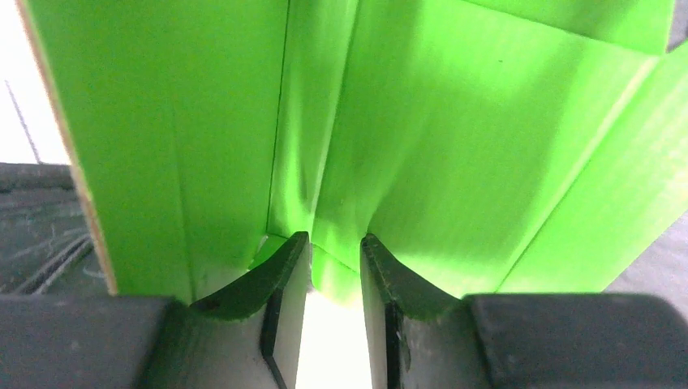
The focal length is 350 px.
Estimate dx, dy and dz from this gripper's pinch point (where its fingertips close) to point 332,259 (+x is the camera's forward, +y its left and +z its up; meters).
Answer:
(0.013, 0.000, -0.010)

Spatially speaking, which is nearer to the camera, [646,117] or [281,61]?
[646,117]

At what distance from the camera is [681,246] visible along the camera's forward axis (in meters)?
0.090

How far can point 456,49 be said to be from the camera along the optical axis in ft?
0.322

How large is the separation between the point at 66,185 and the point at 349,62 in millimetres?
92

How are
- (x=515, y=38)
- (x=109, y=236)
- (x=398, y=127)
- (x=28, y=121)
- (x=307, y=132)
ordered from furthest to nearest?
1. (x=28, y=121)
2. (x=307, y=132)
3. (x=398, y=127)
4. (x=515, y=38)
5. (x=109, y=236)

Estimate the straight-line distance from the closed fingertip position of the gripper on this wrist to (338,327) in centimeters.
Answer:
6.4

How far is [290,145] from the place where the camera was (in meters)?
0.146

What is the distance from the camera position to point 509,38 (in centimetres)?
9.0

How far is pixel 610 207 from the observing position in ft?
0.314

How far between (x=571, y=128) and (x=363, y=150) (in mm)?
64

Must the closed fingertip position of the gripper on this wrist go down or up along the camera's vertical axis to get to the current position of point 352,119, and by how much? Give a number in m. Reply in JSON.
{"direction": "up", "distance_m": 0.047}

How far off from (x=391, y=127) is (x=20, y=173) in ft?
0.353

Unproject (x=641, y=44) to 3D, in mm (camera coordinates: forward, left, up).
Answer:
(78, -67, 35)

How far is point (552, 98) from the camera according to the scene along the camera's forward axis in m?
0.090

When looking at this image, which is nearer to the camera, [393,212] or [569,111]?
[569,111]

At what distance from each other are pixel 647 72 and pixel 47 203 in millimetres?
146

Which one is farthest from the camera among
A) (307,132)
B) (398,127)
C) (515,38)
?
(307,132)

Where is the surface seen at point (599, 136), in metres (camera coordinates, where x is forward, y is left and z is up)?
(0.092, -0.069, 0.017)

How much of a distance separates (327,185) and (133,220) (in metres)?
0.081

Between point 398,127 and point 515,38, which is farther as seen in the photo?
point 398,127

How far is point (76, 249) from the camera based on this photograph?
93 millimetres

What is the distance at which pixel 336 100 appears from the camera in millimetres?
128

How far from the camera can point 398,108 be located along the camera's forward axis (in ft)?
0.378

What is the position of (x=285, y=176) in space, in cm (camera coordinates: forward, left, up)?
(15.3, 2.4, 1.0)

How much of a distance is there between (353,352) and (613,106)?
0.163 m

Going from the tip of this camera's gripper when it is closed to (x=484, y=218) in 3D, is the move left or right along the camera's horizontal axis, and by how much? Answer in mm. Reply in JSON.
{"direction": "right", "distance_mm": 51}
